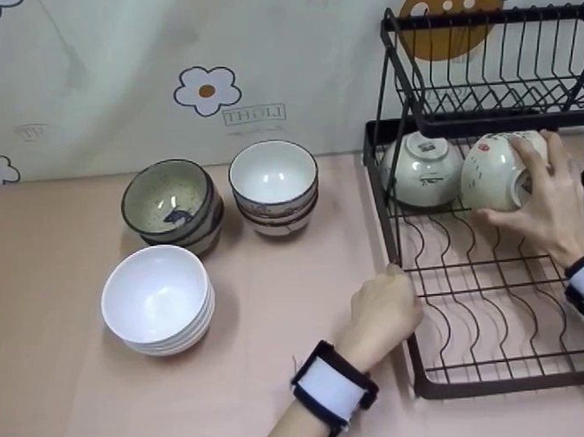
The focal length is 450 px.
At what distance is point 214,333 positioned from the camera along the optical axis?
0.573 metres

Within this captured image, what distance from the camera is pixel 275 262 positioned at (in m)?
0.633

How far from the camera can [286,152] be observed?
1.999 feet

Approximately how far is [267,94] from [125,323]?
0.348m

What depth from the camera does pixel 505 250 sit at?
588 millimetres

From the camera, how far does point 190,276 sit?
508mm

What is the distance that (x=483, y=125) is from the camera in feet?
1.370

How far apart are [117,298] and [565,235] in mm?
488

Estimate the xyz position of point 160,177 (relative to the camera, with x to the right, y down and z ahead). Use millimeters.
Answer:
(-179, -55, 625)

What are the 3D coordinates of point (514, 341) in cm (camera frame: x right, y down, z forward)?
(26.8, 14.8, 53.4)

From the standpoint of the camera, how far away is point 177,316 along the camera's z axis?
0.499m

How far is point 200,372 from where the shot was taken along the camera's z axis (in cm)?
53.9

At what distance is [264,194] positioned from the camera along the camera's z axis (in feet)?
1.988

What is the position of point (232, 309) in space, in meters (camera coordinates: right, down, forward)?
(-0.076, 0.117, 0.591)

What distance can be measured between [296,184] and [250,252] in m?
0.120

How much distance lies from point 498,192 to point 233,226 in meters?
0.362

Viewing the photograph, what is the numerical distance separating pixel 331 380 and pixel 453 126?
26.1cm
